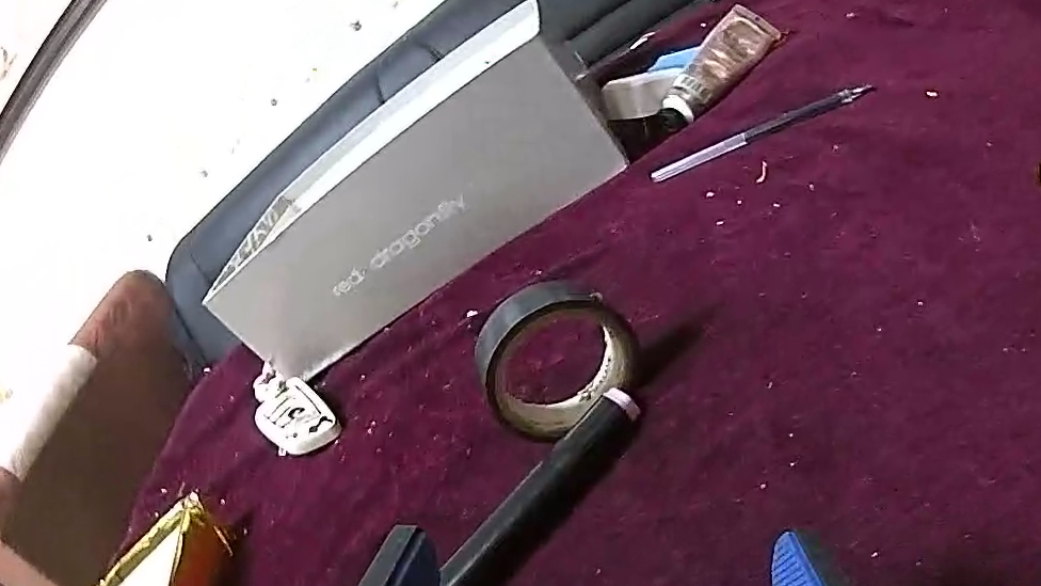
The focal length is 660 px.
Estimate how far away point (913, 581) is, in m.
0.14
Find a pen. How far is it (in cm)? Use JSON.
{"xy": [838, 99], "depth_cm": 29.5}
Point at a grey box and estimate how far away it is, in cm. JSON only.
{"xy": [495, 138], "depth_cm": 35.0}
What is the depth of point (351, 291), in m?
0.40
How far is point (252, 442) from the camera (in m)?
0.46
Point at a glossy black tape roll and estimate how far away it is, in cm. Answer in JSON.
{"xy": [548, 302], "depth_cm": 22.2}
